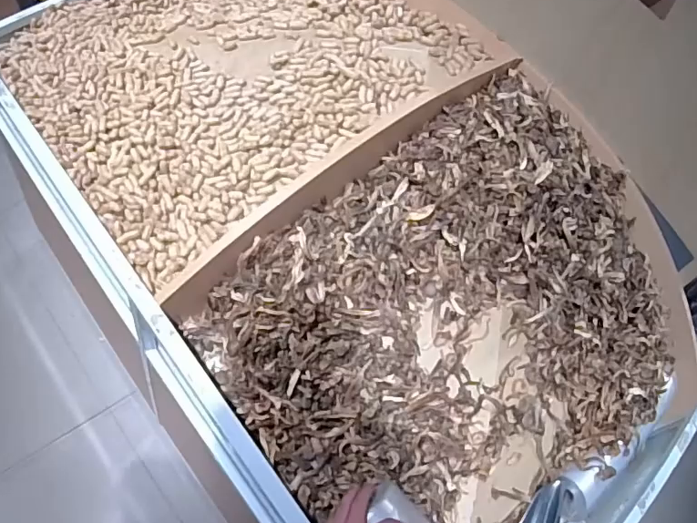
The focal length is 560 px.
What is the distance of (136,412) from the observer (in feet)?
4.706

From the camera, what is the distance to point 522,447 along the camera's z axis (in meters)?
0.790

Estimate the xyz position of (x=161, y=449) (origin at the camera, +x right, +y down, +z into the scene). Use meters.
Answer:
(-0.504, 0.521, 1.414)

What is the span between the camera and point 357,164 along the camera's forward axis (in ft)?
2.761

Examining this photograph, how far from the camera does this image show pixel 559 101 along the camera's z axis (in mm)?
927

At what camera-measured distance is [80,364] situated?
1.490 metres

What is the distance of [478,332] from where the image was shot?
809 millimetres

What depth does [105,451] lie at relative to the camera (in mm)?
1362

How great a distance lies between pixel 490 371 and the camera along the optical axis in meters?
0.791

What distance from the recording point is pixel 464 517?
73.4 cm
